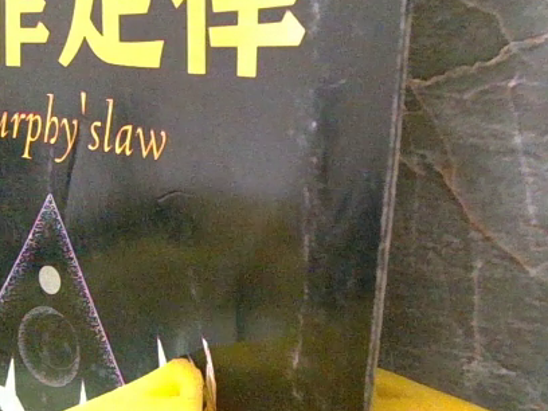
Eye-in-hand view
Input: Where in the image can you see the black book?
Output: (117, 144)
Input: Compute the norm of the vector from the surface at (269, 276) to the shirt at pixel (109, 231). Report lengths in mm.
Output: I can't tell, because I don't see any shirt.
